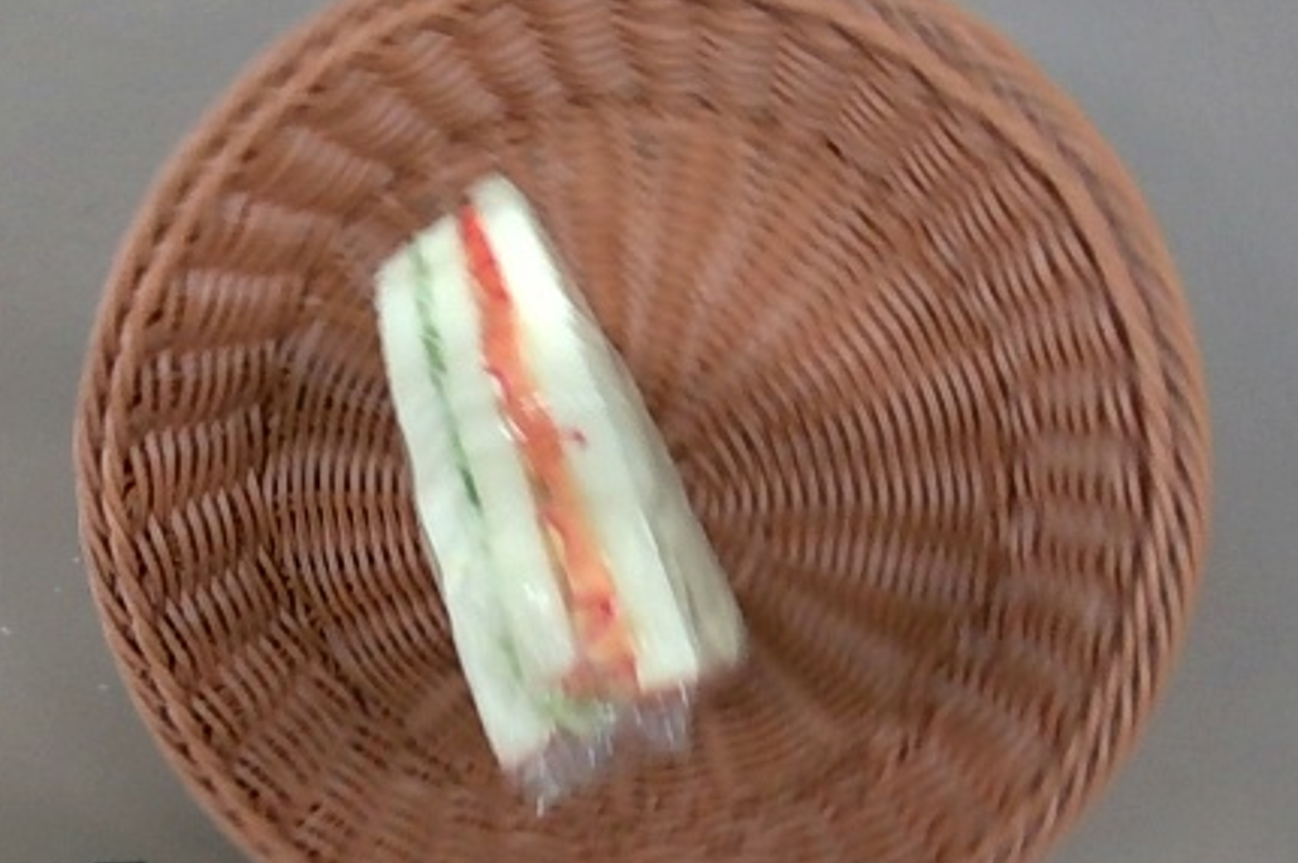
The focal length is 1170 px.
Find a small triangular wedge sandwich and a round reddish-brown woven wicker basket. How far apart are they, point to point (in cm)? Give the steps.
Small triangular wedge sandwich: pixel (532, 505), depth ≈ 25.6 cm
Round reddish-brown woven wicker basket: pixel (952, 466), depth ≈ 33.6 cm
Offset in the image plane ≈ 11.7 cm
Depth offset = 33.6 − 25.6 = 8.0 cm
Straight-line distance = √(offset in the image plane² + depth offset²) = √(11.7² + 8.0²) = 14.2 cm
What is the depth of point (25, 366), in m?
0.356
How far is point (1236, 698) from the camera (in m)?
0.365
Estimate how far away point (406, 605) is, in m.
0.356
